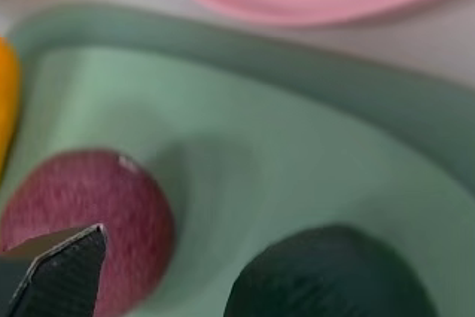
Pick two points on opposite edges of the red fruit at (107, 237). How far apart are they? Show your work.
Real span: about 5.8 cm
Edges: (26, 179), (161, 276)
Apparent span = sqrt((161 - 26)^2 + (276 - 179)^2) = 166 px
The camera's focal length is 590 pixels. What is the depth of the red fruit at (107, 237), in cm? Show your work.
Distance = focal length * real span / apparent span = 590 * 5.8 / 166 = 20.6 cm
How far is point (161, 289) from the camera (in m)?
0.22
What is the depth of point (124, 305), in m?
0.20
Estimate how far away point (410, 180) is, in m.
0.19
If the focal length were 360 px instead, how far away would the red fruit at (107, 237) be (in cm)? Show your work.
Distance = focal length * real span / apparent span = 360 * 5.8 / 166 = 12.6 cm
